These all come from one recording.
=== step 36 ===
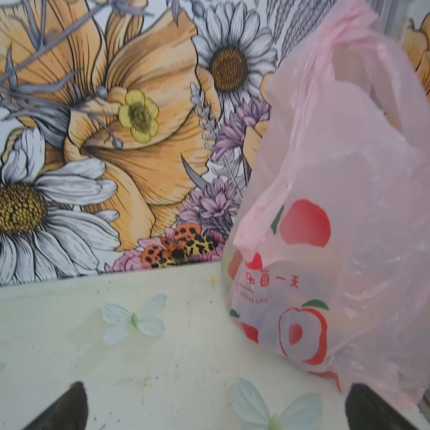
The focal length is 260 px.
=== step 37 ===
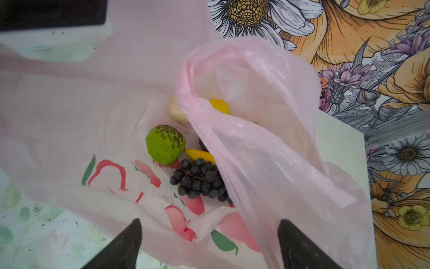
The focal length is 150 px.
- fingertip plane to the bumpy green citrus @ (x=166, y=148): 18 cm.
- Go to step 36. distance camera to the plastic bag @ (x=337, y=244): 23 cm.
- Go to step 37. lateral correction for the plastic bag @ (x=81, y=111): Left by 27 cm.
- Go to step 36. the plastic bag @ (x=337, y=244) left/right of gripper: Right.
